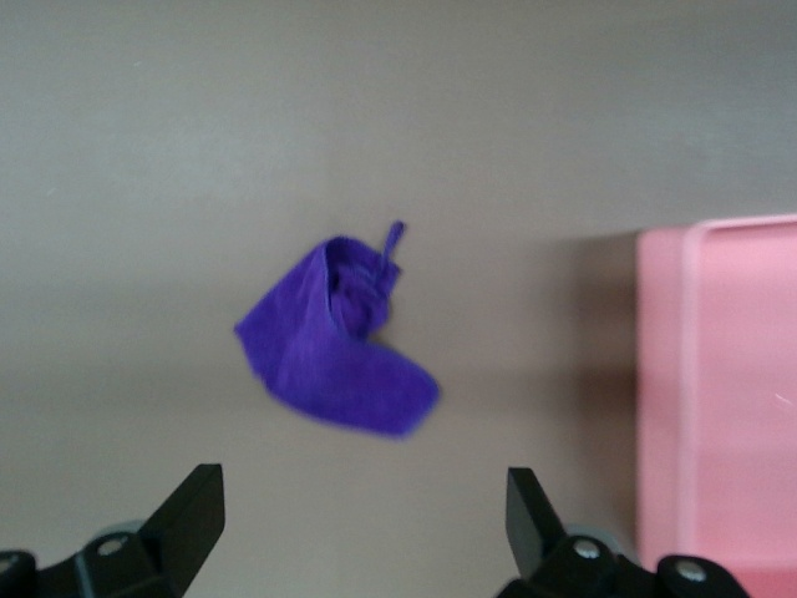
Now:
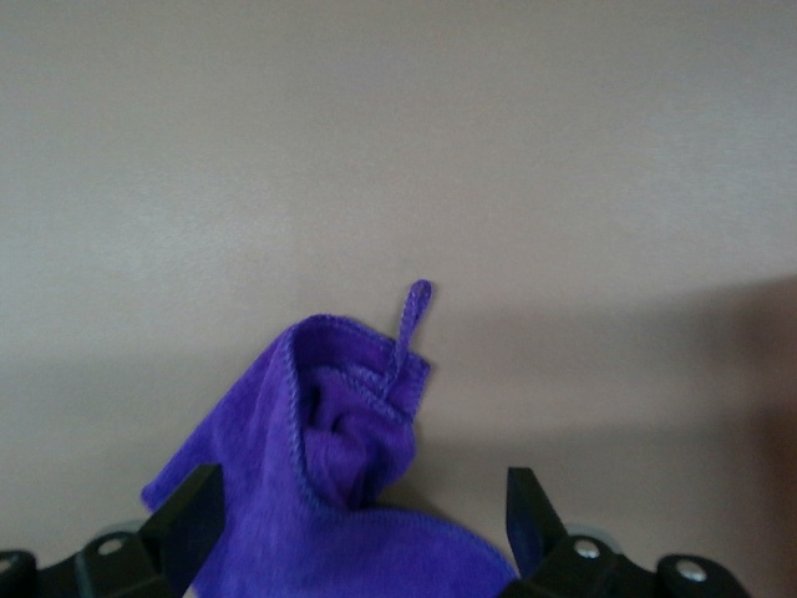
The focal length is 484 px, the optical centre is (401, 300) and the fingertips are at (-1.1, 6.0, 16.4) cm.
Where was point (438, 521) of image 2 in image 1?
[398, 355]
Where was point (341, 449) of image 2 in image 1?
[350, 307]
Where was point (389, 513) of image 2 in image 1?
[372, 346]
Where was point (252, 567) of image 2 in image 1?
[297, 365]
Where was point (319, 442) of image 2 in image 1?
[338, 301]
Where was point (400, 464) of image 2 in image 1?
[379, 321]
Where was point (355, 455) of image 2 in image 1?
[356, 312]
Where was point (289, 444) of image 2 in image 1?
[323, 301]
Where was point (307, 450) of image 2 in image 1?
[332, 304]
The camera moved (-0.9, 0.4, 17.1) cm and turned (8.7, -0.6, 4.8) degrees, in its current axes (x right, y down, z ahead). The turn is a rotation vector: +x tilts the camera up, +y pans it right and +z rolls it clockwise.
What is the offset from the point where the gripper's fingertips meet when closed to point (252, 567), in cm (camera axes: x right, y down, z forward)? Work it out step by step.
Match in image 1: (297, 365)
Lens distortion: small
With the camera's turn undone = (297, 365) rotated by (-8.7, 0.6, -4.8) degrees = (308, 450)
Parallax in y = 450 - 567 = -117 px
Pixels from centre = 450 - 300 = 150 px
Depth = (focal length * move down - pixels from centre * move ahead) / parallax = (484 * 0.4 - 150 * 17.1) / (-117) = (193.6 - 2565) / (-117) = -2371.4 / (-117) = 20.3 cm
Right of the camera: about -6.4 cm
Down from the camera: about 11.3 cm
From the fingertips = (right, down, depth) - fingertips = (-6.4, 11.3, 20.3) - (-1.1, 6.0, 16.4) = (-5.3, 5.3, 3.9) cm
Between the fingers? no
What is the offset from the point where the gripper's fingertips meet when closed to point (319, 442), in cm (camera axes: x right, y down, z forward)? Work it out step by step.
Match in image 1: (338, 301)
Lens distortion: small
With the camera's turn undone = (338, 301) rotated by (-8.7, 0.6, -4.8) degrees = (346, 380)
Parallax in y = 380 - 442 = -62 px
Pixels from centre = 380 - 300 = 80 px
Depth = (focal length * move down - pixels from centre * move ahead) / parallax = (484 * 0.4 - 80 * 17.1) / (-62) = (193.6 - 1368) / (-62) = -1174.4 / (-62) = 18.9 cm
Right of the camera = (x - centre x) * depth / focal length = (319 - 401) * 18.9 / 484 = -3.2 cm
Down from the camera = (y - centre y) * depth / focal length = (442 - 300) * 18.9 / 484 = 5.5 cm
From the fingertips = (right, down, depth) - fingertips = (-3.2, 5.5, 18.9) - (-1.1, 6.0, 16.4) = (-2.1, -0.5, 2.5) cm
Between the fingers? no
